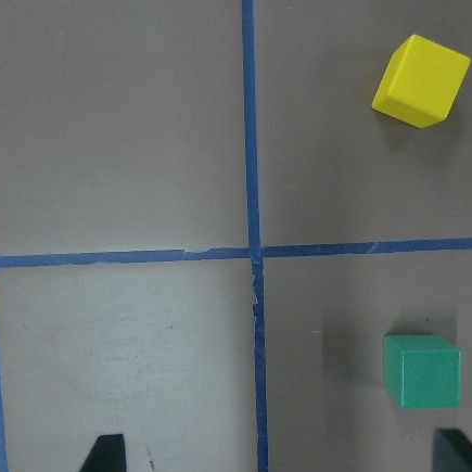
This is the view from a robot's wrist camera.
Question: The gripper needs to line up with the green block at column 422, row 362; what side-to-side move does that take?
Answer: About 0.139 metres to the right.

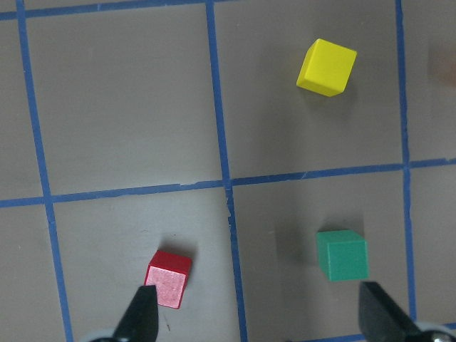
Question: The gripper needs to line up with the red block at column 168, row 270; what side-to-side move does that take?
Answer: About 0.085 metres to the left.

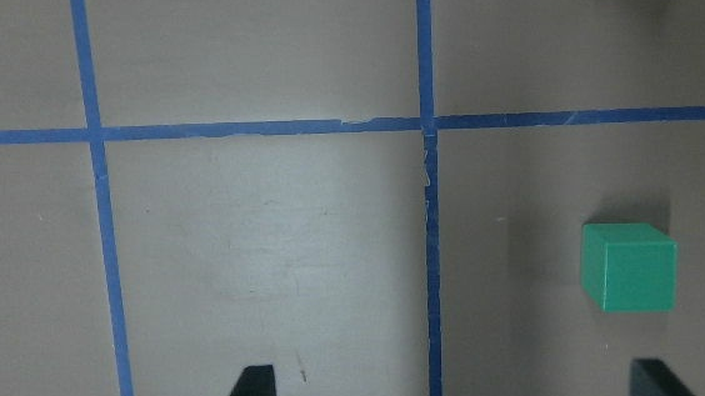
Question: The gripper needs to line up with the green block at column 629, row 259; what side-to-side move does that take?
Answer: About 0.140 metres to the right.

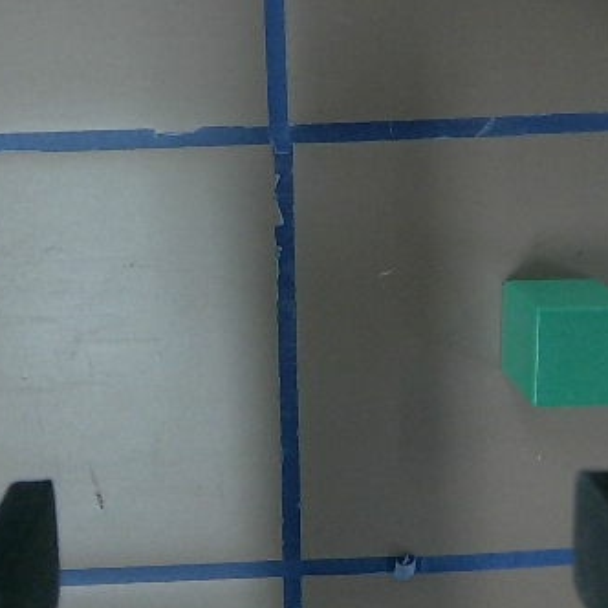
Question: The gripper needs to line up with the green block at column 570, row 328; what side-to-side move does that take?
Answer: About 0.140 metres to the right.

